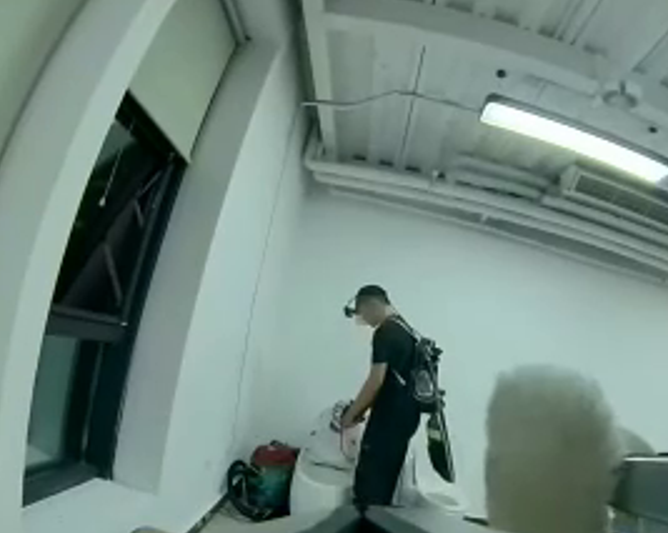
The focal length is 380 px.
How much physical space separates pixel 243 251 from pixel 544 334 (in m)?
2.591

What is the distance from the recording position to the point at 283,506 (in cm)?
234.3

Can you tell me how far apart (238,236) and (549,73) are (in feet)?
5.846

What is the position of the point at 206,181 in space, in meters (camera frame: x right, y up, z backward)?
(-0.570, 0.388, -1.676)

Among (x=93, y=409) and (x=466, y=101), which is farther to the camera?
(x=466, y=101)

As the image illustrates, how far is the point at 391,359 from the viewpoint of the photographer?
6.923 ft

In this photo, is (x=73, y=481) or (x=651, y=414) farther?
(x=651, y=414)

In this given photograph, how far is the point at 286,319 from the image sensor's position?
3056 mm

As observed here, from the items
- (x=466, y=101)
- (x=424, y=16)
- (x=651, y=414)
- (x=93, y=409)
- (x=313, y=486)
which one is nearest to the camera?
(x=93, y=409)

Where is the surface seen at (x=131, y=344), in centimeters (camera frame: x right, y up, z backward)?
(-86.3, -30.6, -148.8)

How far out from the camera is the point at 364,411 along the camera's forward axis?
83.94 inches

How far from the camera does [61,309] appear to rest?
1.130 meters

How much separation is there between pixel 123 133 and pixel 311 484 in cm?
215.3

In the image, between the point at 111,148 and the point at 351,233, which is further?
the point at 351,233

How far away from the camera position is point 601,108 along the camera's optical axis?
1975 mm

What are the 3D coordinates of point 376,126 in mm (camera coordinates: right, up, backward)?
(320, 1110, -2929)

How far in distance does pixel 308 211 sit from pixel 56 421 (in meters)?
2.431

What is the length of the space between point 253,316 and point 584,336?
2.852 meters

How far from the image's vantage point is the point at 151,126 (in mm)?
1396

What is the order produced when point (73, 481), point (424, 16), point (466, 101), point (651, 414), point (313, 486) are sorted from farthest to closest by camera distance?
1. point (651, 414)
2. point (466, 101)
3. point (313, 486)
4. point (424, 16)
5. point (73, 481)

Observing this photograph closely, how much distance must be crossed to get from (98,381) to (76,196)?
3.286 feet

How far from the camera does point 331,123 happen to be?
8.863 ft

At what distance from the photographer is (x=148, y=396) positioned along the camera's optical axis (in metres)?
1.448
